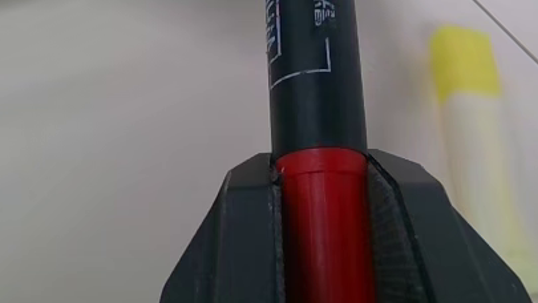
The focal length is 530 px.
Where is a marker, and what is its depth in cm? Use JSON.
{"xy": [319, 138], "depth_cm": 8.9}
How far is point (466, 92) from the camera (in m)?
0.212
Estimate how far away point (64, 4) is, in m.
0.191
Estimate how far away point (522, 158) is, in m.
0.216
